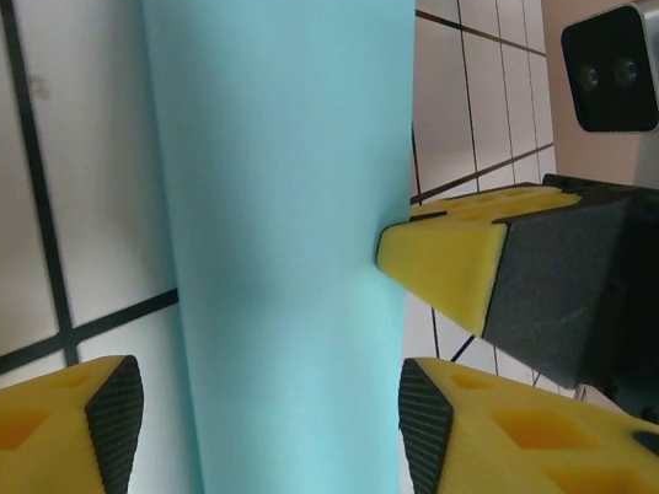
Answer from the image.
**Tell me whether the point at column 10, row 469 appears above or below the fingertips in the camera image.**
Below.

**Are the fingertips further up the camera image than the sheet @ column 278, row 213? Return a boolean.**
False.

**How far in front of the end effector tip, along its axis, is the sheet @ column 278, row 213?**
Approx. 0.052 meters.

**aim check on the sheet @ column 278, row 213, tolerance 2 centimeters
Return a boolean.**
true

